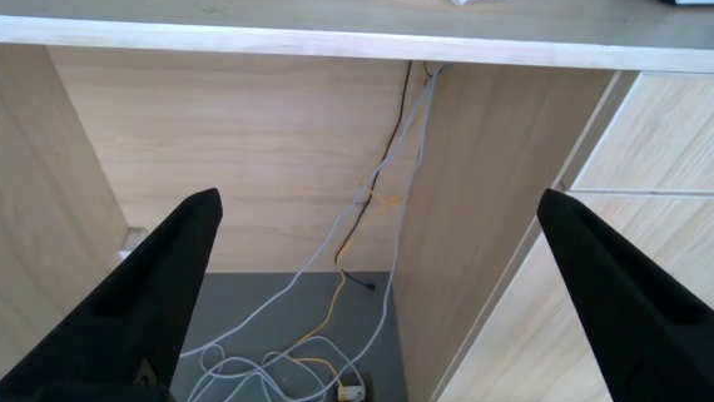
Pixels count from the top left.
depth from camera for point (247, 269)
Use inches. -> 48.2
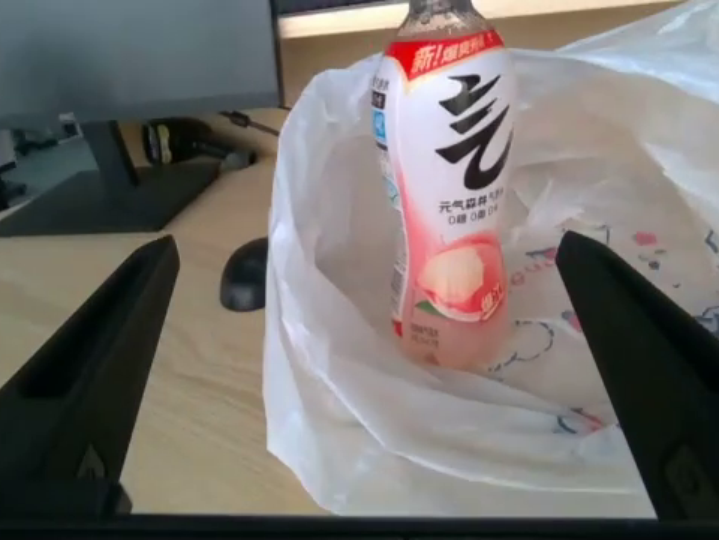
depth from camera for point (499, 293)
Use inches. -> 10.2
